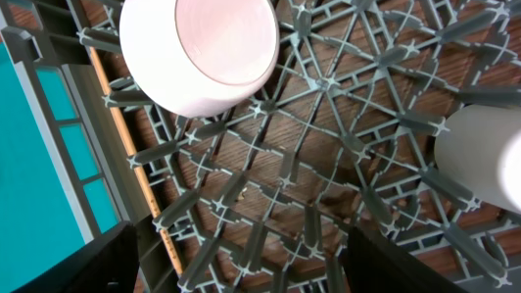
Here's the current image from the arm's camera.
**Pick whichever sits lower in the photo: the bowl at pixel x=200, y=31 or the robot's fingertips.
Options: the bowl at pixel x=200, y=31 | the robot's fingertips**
the robot's fingertips

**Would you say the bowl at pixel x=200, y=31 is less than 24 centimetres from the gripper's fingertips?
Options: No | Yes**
Yes

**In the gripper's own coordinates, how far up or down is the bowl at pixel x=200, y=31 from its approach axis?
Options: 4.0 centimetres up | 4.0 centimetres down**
4.0 centimetres up

